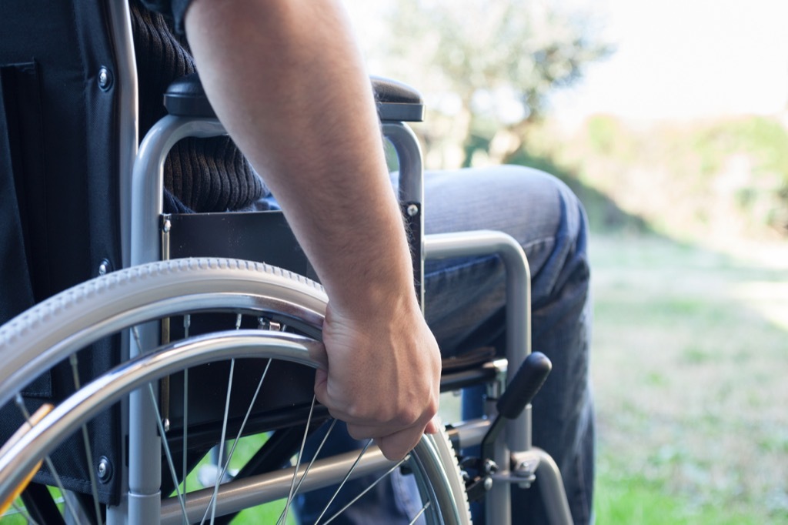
The nearer to the camera, of the black armrest pad located at <384, 90> and the wheelchair brake lever, is the black armrest pad.
Going straight from the wheelchair brake lever located at <518, 396> to the black armrest pad located at <384, 90> covers 0.4 m.
